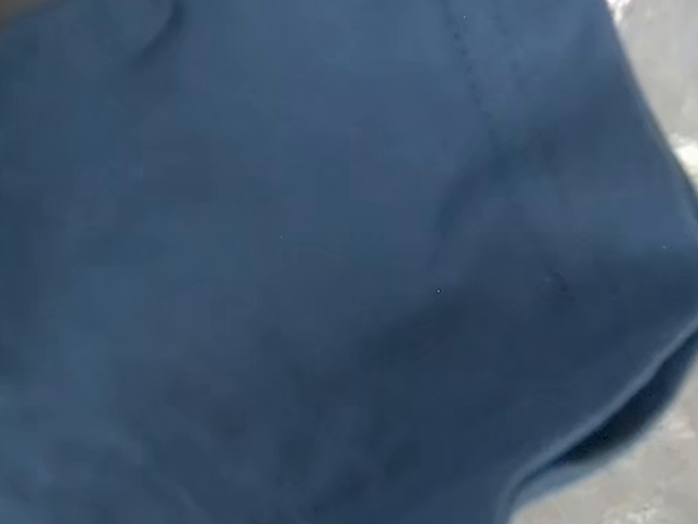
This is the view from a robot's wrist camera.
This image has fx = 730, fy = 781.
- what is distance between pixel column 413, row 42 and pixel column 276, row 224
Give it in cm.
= 3
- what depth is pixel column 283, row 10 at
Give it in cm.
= 10
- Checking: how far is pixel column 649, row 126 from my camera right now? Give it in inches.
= 4
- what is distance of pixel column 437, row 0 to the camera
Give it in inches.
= 4
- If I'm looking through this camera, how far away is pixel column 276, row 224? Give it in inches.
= 5
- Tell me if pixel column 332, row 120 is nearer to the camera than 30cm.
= Yes.
